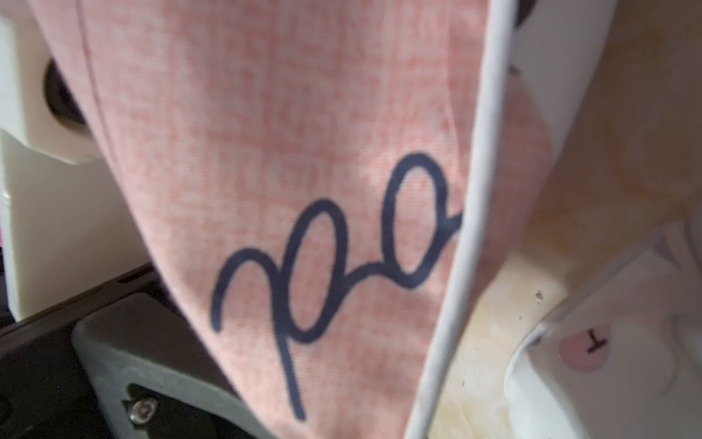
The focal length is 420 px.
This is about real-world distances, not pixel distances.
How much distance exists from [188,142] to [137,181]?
11 millimetres

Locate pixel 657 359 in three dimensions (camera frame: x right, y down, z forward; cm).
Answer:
(6.7, 2.8, 8.2)

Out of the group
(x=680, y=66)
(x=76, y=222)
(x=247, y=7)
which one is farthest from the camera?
(x=76, y=222)

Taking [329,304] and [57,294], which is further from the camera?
[57,294]

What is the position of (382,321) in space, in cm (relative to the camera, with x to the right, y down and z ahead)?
(0.6, 1.7, 7.4)

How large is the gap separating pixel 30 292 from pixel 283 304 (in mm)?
101

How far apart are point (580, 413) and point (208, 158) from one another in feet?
0.338

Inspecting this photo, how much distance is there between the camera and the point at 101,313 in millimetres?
130

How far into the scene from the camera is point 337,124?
6.7 centimetres

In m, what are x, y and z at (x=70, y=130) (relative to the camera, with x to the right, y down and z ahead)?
(-0.066, -0.019, 0.111)

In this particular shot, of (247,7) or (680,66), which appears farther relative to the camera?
(680,66)

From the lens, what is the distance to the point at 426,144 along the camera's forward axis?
0.067m

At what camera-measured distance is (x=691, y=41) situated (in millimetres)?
99

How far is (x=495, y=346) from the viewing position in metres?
0.170

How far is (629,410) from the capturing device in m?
0.086

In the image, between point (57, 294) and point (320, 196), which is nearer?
point (320, 196)

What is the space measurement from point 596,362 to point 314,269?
7.5 cm

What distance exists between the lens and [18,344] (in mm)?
121

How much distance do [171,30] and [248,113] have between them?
0.014 m

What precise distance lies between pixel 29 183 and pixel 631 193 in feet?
0.537

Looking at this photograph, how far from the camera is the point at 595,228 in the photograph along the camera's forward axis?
12.5 centimetres

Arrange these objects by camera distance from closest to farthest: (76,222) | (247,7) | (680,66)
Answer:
1. (247,7)
2. (680,66)
3. (76,222)

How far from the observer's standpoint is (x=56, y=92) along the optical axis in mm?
108
